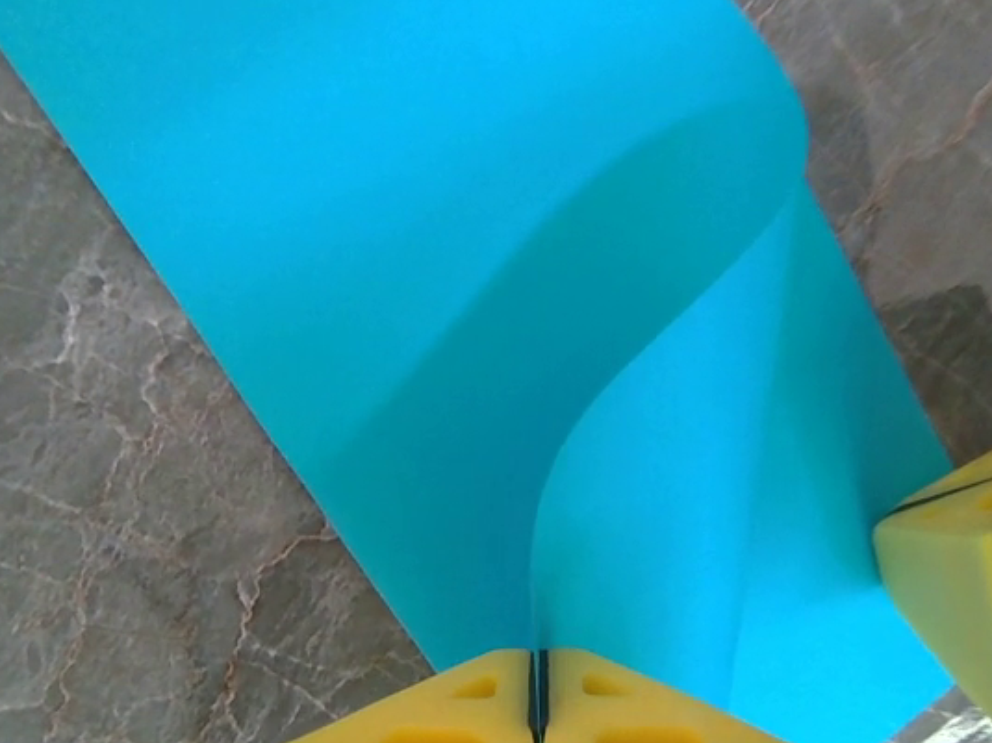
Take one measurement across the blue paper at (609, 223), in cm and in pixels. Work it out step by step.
Physical size: about 10.0 cm
Edge pixels: (282, 450), (794, 96)
Size in the image = sqrt((794 - 282)^2 + (450 - 96)^2) = 622 px
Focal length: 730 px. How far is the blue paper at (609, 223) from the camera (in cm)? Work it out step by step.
Depth = focal length * physical size / size in the image = 730 * 10.0 / 622 = 11.7 cm
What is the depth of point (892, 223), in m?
0.126
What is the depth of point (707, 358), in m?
0.119
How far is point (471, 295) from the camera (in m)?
0.110
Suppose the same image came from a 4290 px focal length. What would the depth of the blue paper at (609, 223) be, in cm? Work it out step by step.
Depth = focal length * physical size / size in the image = 4290 * 10.0 / 622 = 69.0 cm
